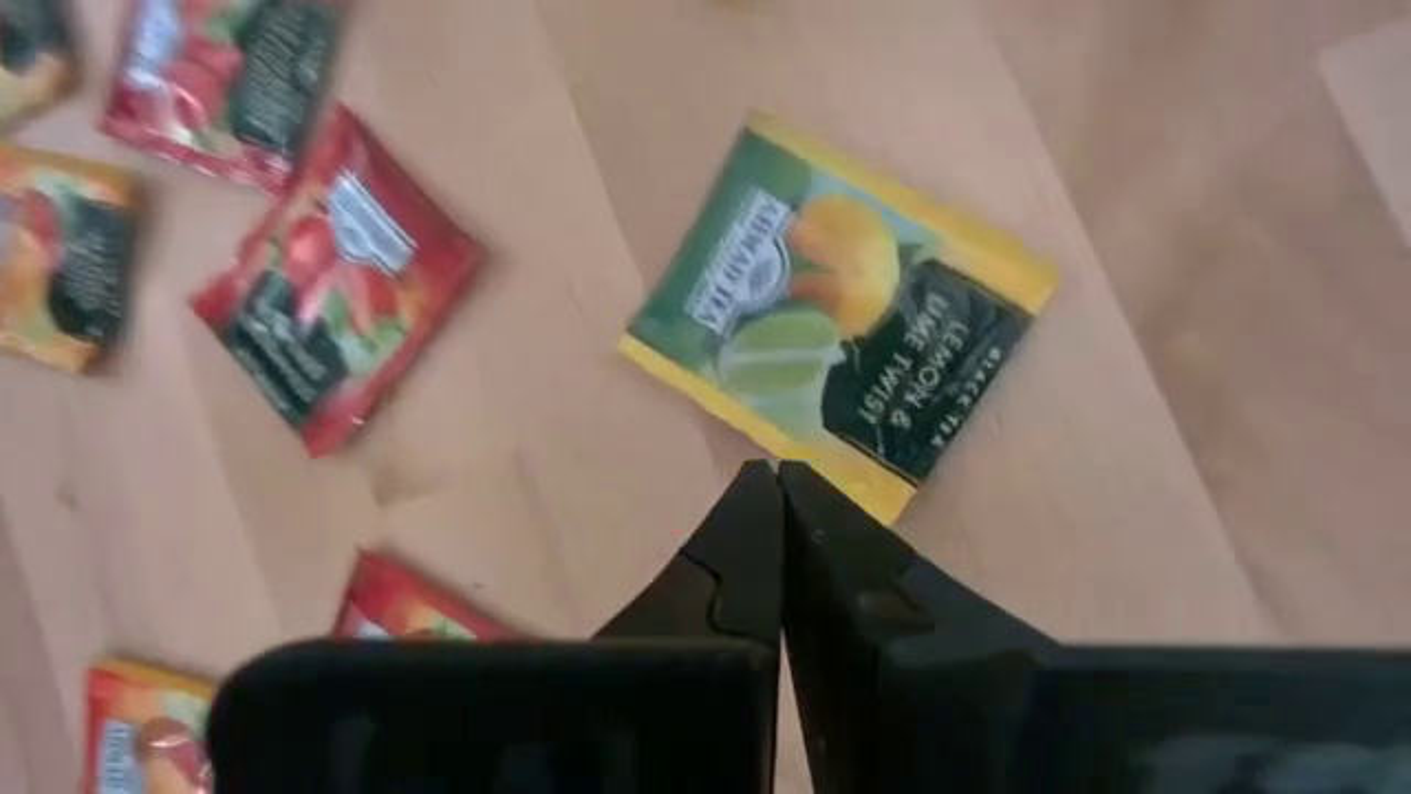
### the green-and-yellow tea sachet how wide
around 7.4 cm

